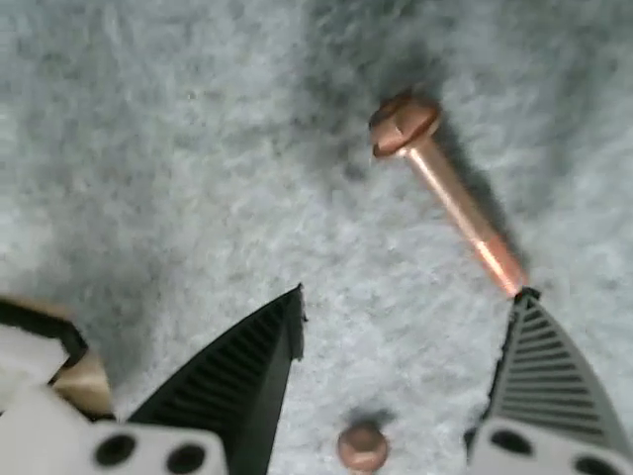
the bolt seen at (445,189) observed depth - 0.128 m
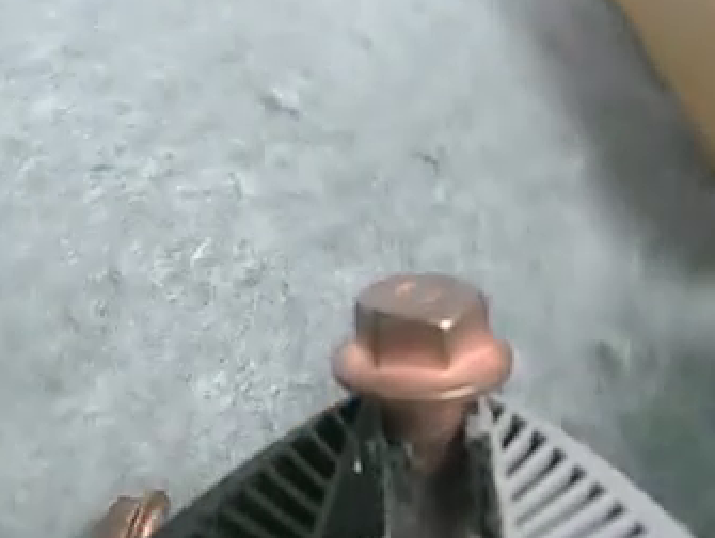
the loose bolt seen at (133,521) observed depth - 0.232 m
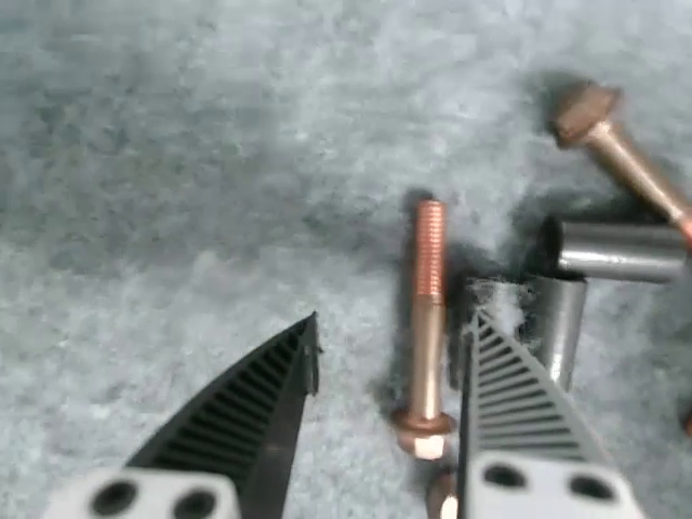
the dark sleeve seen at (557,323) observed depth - 0.133 m
